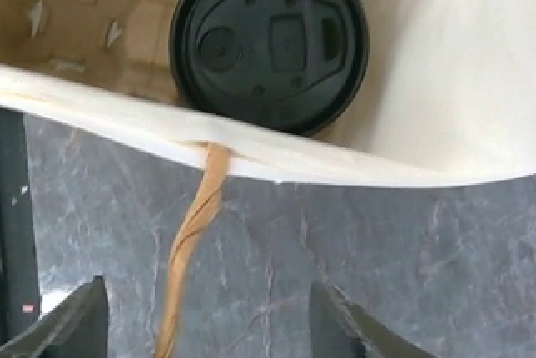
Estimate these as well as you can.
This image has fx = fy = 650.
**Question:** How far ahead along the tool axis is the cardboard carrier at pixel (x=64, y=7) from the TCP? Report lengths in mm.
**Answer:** Roughly 264 mm

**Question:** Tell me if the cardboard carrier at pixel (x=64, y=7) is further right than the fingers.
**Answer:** No

